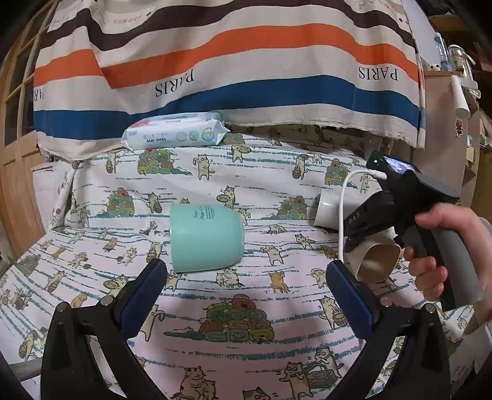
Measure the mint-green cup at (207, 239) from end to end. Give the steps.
Actual size: about 8.5 cm
Edge pixels: (206, 204), (208, 270)
Size in pixels = sqrt((208 - 206)^2 + (270 - 204)^2) = 66 px
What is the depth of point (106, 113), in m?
0.297
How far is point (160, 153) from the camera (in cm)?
33.7
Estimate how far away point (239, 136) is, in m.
0.447
